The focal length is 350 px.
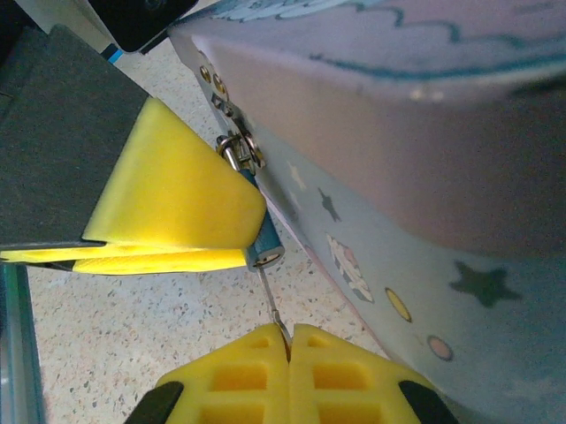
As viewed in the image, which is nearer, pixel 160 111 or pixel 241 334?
pixel 160 111

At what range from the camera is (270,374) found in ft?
0.219

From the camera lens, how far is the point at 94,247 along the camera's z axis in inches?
2.90

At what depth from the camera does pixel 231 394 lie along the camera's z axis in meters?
0.060

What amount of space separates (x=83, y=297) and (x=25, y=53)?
220mm

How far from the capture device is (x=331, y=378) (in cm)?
7.3

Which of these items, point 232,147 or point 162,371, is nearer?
point 232,147

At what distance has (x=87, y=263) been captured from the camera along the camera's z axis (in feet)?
0.377

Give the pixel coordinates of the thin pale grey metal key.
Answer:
(271, 306)

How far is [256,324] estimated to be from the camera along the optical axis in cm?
17.2

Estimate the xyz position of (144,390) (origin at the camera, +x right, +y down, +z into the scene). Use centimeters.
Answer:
(-7.5, 9.4, 18.4)

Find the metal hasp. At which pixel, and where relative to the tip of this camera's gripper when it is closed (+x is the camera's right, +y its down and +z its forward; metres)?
(232, 147), offset (-0.017, -0.055, 0.008)

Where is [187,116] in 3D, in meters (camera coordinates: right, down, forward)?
(-0.091, -0.093, 0.322)

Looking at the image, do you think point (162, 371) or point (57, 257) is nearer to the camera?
point (57, 257)

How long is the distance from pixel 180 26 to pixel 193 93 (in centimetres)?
23.4

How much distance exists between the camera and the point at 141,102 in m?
0.076

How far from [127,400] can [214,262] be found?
12.9 centimetres

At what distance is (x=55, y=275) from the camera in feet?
0.950
